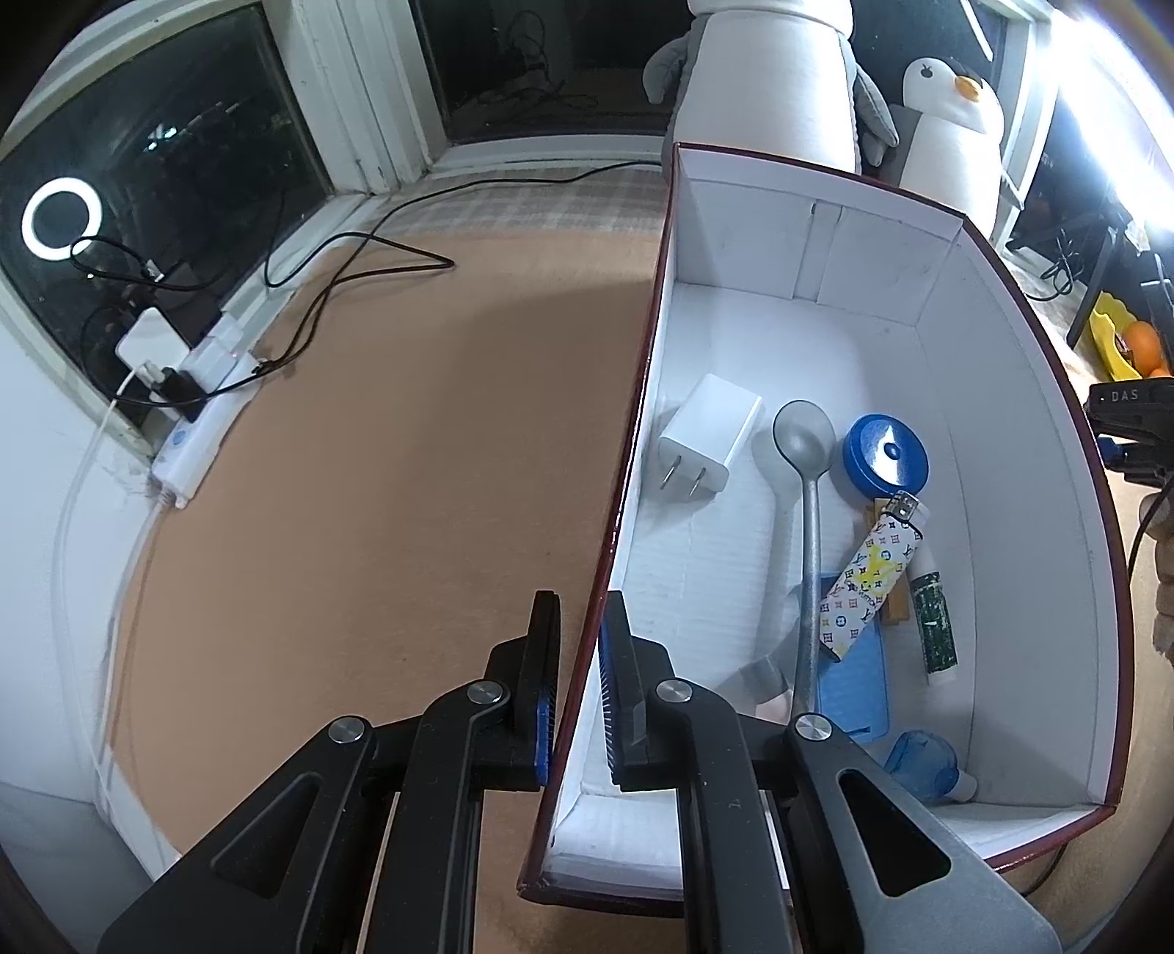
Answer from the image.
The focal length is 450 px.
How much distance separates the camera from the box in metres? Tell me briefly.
Maybe 0.248 metres.
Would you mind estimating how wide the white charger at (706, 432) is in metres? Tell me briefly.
Around 0.033 metres, I'd say.
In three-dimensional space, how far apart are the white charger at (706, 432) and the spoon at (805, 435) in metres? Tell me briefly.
Close to 0.057 metres.
